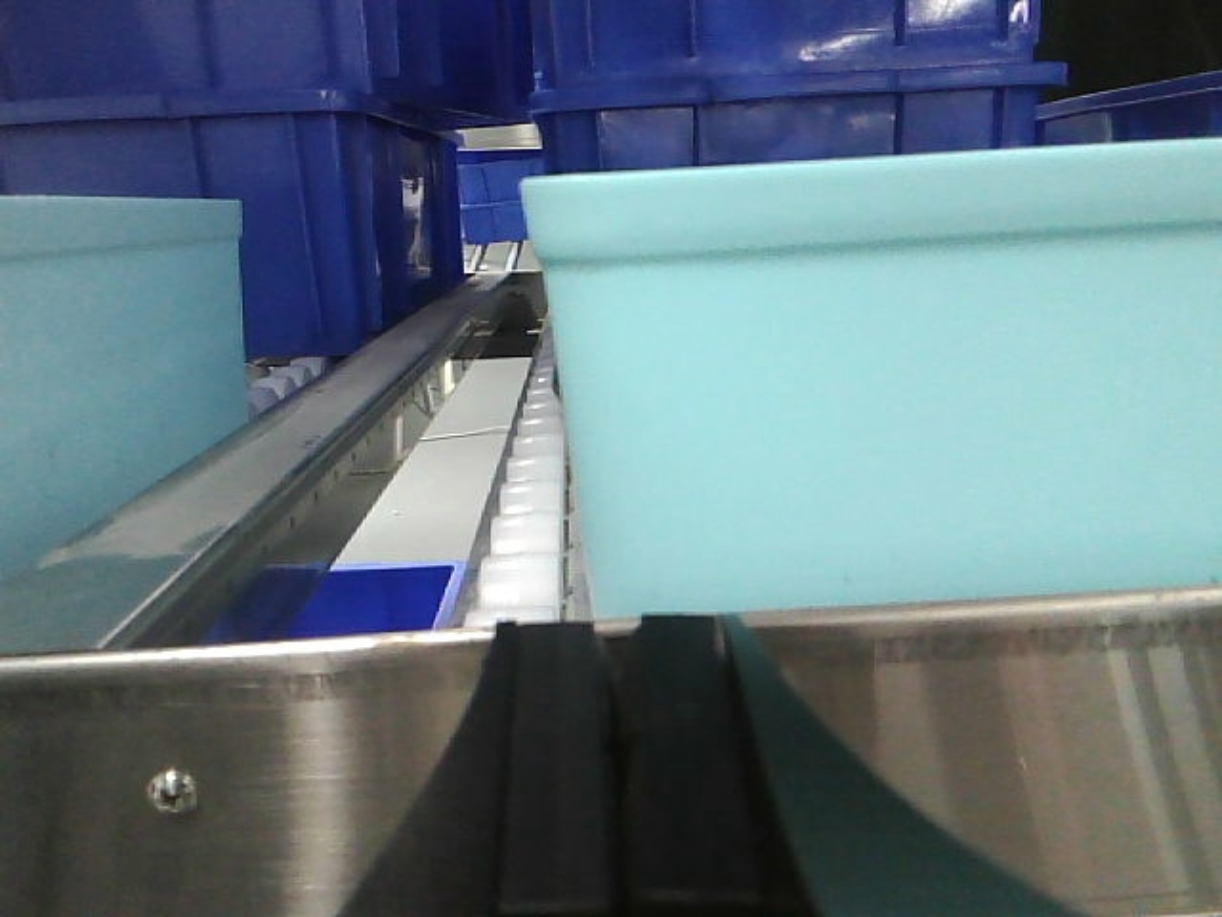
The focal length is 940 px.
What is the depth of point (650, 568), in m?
0.240
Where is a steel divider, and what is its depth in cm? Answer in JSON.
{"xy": [289, 480], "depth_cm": 34.4}
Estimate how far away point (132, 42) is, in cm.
63.4
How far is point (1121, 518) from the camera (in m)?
0.234
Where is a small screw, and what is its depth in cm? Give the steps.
Position in the image: (174, 788)
Endpoints: (146, 791), (197, 791)
Size in the image = 197 - 146 = 51 px
Real size ≈ 1.0 cm
Depth = focal length × real size / size in the image = 940 × 1.0 / 51 = 18.4 cm
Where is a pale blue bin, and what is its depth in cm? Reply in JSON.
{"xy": [898, 383], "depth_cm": 22.0}
